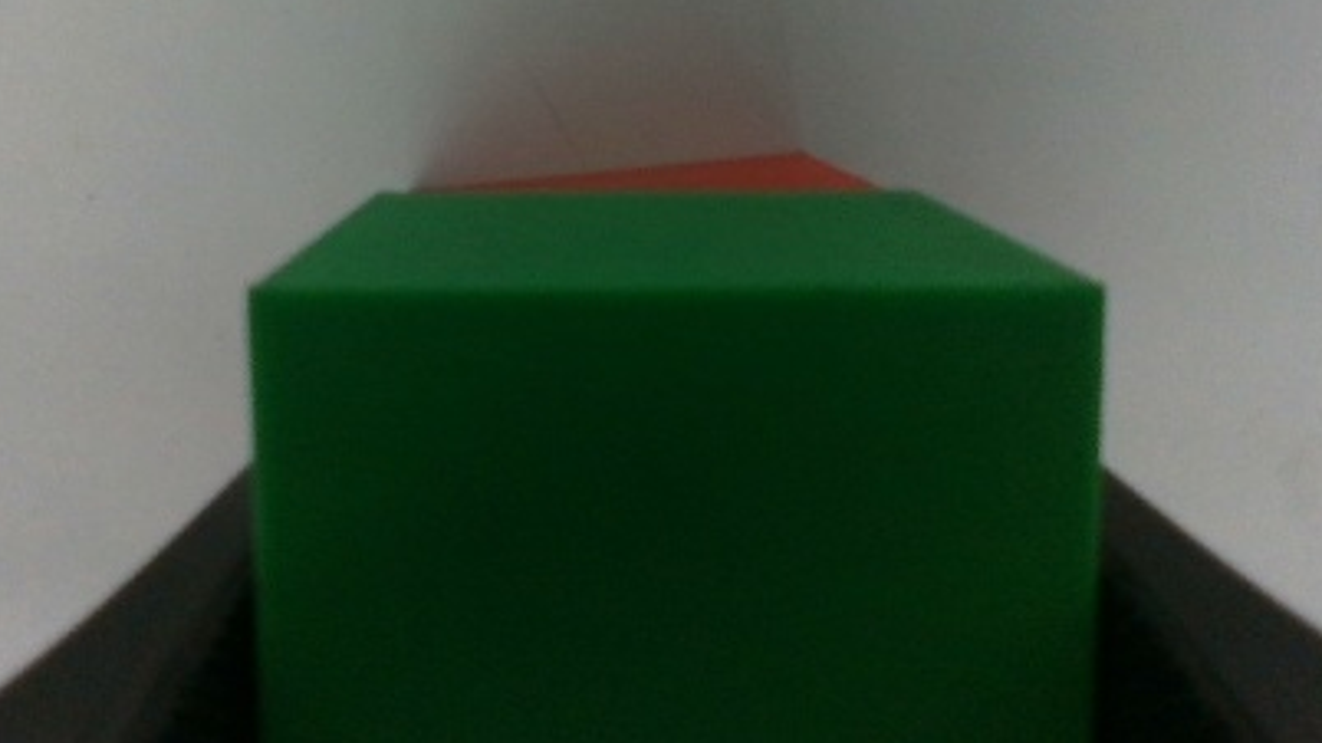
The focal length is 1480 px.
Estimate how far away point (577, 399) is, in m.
0.09
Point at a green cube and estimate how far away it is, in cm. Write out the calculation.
Pixel: (672, 504)
Edge pixels: (254, 493), (1100, 493)
Apparent span = 1100 − 254 = 846 px
True span ≈ 5.6 cm
Distance from the camera = focal length × true span / apparent span = 1480 × 5.6 / 846 = 9.8 cm
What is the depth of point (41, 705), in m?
0.08
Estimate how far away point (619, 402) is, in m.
0.09
